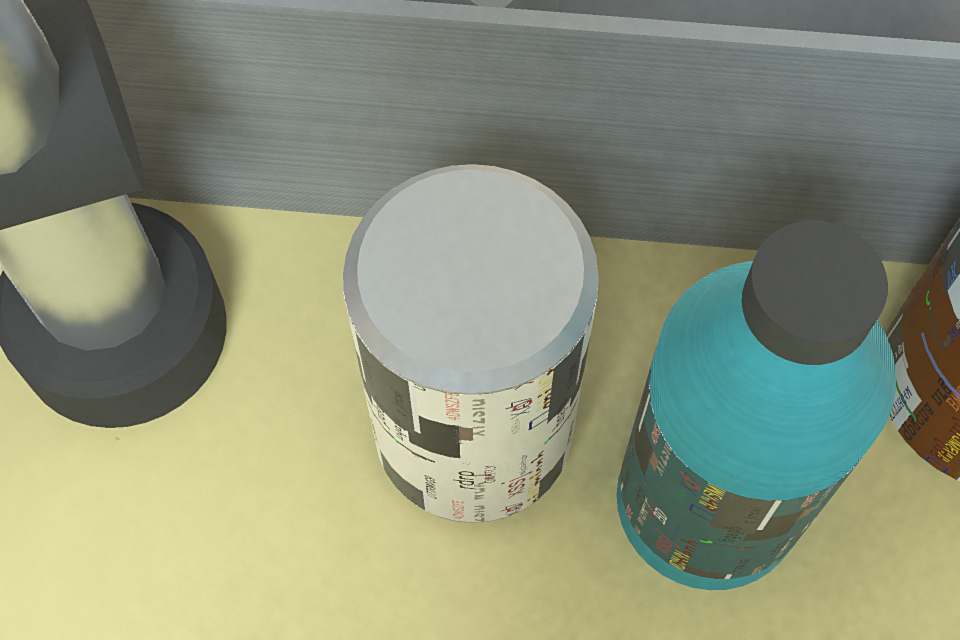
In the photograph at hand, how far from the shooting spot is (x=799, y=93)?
1.306 ft

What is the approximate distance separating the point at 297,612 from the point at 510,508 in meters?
0.075

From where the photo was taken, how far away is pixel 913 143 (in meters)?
0.416

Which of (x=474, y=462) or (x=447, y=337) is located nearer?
(x=447, y=337)

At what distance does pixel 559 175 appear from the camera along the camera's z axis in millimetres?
453

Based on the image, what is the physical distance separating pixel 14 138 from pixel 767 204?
249 mm

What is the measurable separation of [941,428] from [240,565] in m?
0.227

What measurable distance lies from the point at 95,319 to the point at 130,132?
0.071 meters

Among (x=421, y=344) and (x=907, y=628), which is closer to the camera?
(x=421, y=344)

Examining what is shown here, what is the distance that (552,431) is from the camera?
390 mm

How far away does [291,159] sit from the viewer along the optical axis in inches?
18.13

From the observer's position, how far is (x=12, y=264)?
1.255ft

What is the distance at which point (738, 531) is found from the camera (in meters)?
0.374

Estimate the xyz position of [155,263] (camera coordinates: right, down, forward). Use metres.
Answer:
(-0.103, -0.018, 0.430)

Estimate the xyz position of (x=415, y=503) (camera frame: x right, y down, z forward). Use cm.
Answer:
(-2.1, 6.0, 44.1)

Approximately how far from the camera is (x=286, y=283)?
0.482 meters

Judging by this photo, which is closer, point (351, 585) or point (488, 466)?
point (488, 466)
